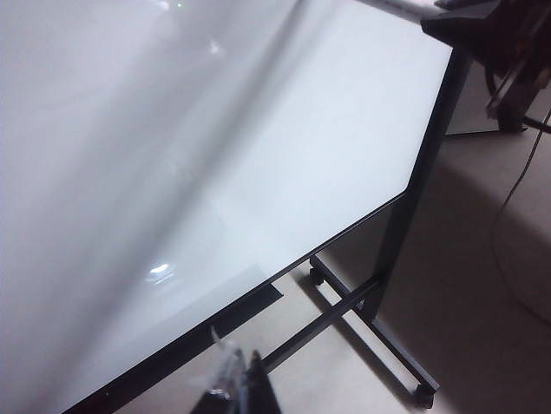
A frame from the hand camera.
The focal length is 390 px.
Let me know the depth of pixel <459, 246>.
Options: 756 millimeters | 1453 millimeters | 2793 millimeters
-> 1453 millimeters
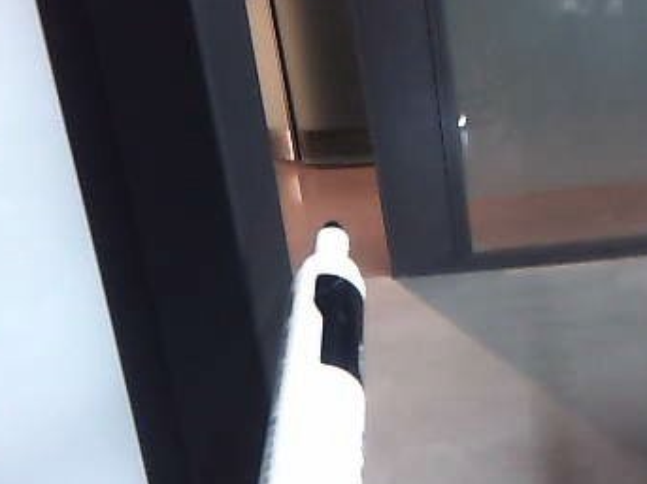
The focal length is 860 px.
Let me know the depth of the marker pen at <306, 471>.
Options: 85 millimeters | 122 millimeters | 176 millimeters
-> 122 millimeters
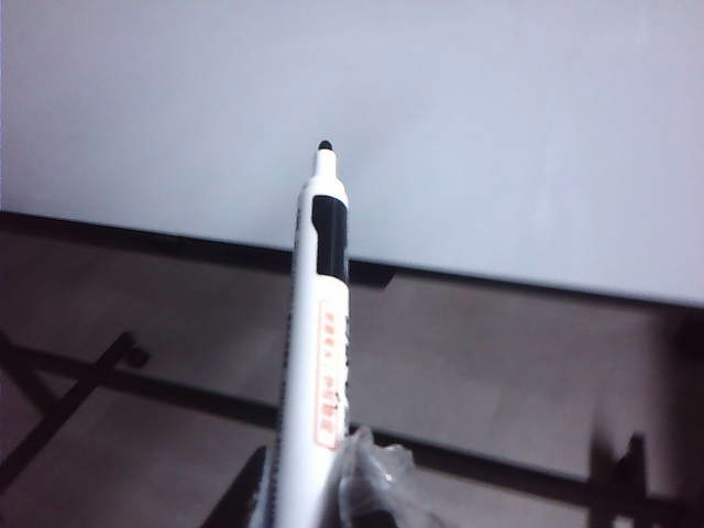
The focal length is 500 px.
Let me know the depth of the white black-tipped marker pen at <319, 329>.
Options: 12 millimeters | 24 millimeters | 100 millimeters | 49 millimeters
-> 100 millimeters
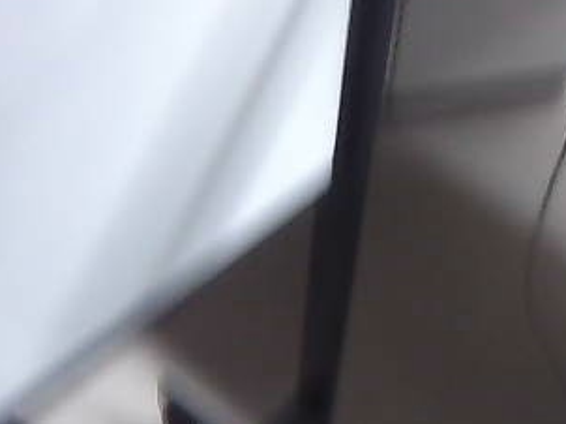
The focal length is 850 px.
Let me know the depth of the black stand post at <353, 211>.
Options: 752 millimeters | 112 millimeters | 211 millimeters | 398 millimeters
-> 752 millimeters
